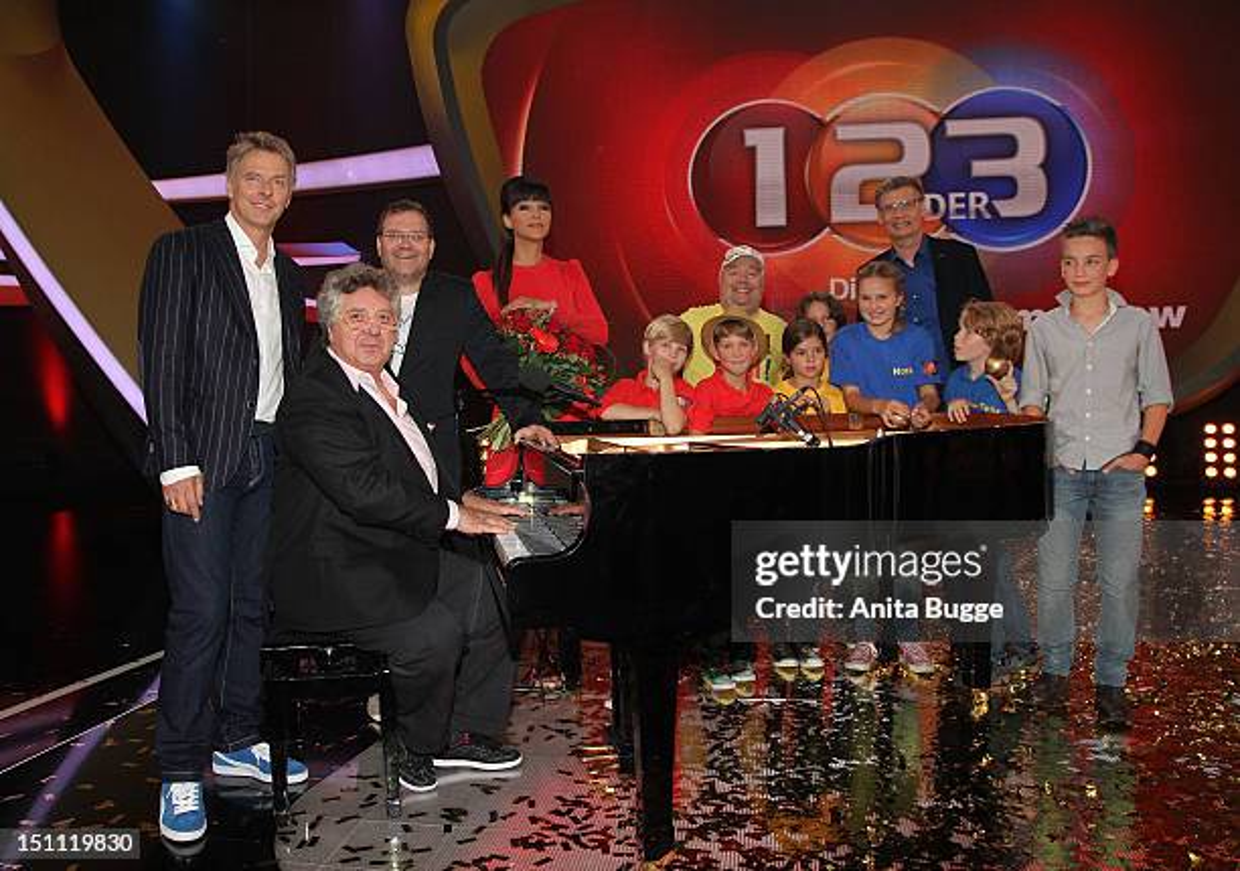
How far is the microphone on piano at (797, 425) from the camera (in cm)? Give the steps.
Opposite edges: (785, 398), (808, 446)
Real span: about 12.5 cm
Apparent span = sqrt((808 - 785)^2 + (446 - 398)^2) = 53 px
Focal length: about 1270 px
Depth = focal length * real span / apparent span = 1270 * 12.5 / 53 = 299.5 cm
